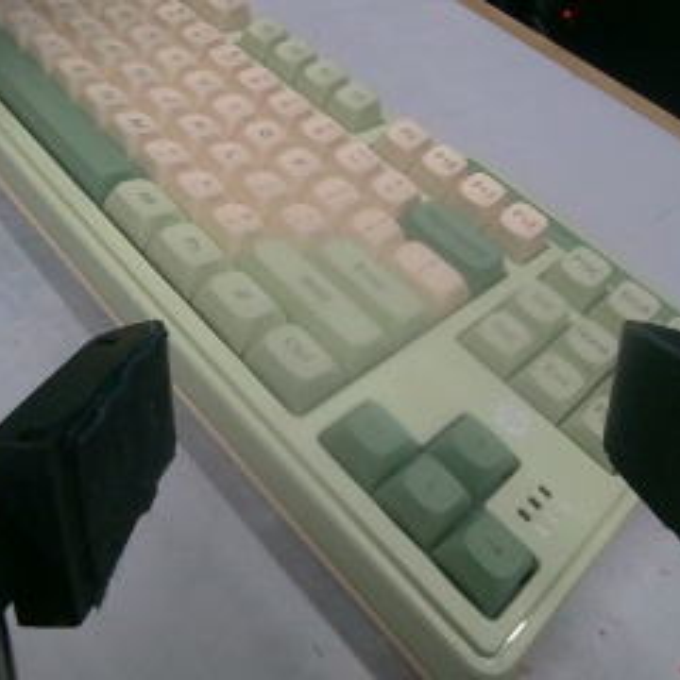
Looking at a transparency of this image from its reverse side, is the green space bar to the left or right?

right

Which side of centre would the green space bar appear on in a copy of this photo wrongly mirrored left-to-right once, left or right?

right

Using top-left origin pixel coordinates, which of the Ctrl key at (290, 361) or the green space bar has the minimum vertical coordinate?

the green space bar

